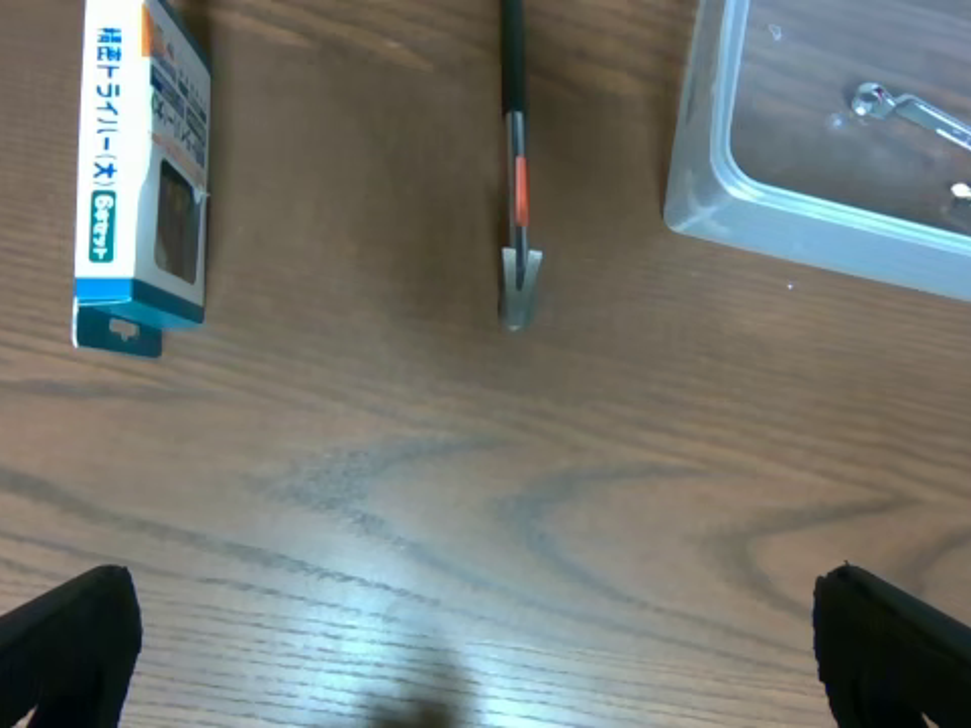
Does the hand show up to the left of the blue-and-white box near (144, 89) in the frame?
No.

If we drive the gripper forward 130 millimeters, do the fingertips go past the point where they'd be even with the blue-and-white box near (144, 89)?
No.

